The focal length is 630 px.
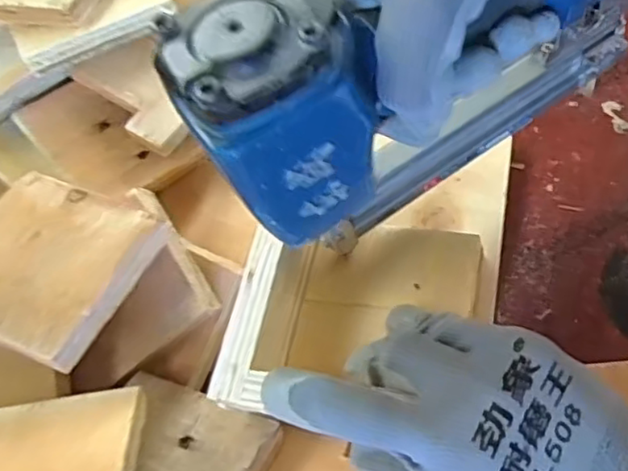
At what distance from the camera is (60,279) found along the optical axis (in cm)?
35.5

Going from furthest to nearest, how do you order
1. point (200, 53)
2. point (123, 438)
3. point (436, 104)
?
1. point (123, 438)
2. point (436, 104)
3. point (200, 53)

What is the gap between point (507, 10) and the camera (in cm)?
24.4

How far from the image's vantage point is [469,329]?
0.290 m

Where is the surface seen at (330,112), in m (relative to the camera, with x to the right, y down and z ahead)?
(0.007, -0.043, 0.221)

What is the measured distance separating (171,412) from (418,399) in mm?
152

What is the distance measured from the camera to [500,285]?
1.249ft

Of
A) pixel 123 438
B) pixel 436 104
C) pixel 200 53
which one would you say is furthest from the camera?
pixel 123 438

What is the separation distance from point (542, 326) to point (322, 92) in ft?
0.737

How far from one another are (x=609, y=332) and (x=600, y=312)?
12 millimetres

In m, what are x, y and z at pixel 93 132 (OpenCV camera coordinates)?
(-0.132, -0.068, 0.432)

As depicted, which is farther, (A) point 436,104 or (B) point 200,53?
(A) point 436,104

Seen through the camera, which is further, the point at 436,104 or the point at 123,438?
the point at 123,438

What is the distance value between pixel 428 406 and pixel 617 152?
235 millimetres

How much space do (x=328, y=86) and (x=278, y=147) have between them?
2.7 cm

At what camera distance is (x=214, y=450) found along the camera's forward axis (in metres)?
0.348

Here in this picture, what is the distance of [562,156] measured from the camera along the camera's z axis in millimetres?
398

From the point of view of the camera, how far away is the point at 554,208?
15.29 inches

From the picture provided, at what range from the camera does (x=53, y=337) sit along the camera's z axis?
13.51 inches

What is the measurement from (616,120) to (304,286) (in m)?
0.237

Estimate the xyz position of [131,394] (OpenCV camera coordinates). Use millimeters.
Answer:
(-86, 76, 363)

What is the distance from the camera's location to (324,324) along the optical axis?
0.356m
